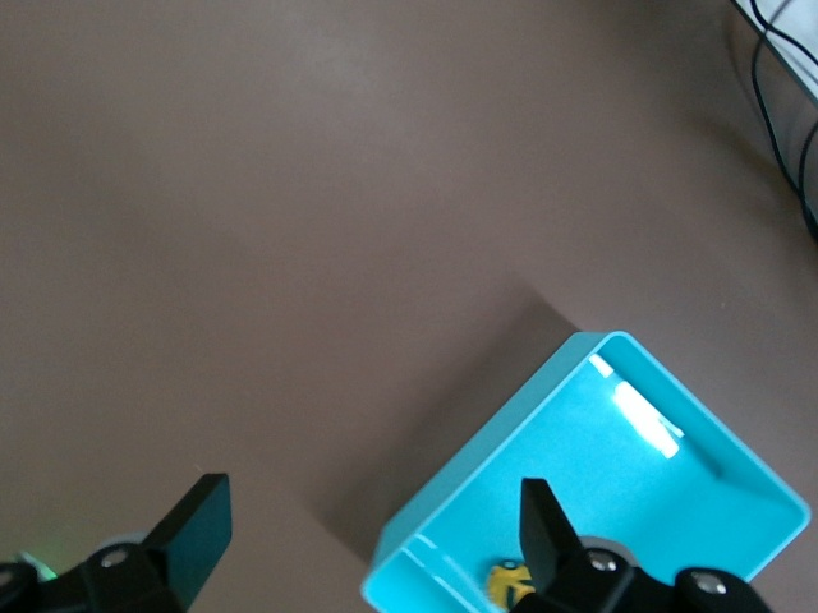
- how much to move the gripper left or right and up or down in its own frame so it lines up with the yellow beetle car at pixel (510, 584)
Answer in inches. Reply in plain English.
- The sideways and vertical offset from the gripper's axis to the yellow beetle car at pixel (510, 584) is 4.5 in right and 10.1 in down.
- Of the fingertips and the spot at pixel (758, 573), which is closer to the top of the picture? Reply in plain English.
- The fingertips are nearer the top of the picture than the spot at pixel (758, 573).
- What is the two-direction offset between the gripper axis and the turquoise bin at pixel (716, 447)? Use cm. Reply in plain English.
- Aligning the claw with the turquoise bin at pixel (716, 447) in the end effector's frame takes 30.0 cm right and 10.5 cm down.
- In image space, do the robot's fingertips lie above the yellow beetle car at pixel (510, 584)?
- Yes.
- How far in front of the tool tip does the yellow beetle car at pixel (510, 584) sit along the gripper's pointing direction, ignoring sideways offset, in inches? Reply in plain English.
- Only counting the approach direction, the yellow beetle car at pixel (510, 584) is forward of the fingertip plane by 12.0 in.
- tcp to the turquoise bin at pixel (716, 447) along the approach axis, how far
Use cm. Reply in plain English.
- The forward distance from the fingertips along the tool axis to the turquoise bin at pixel (716, 447) is 28.4 cm.
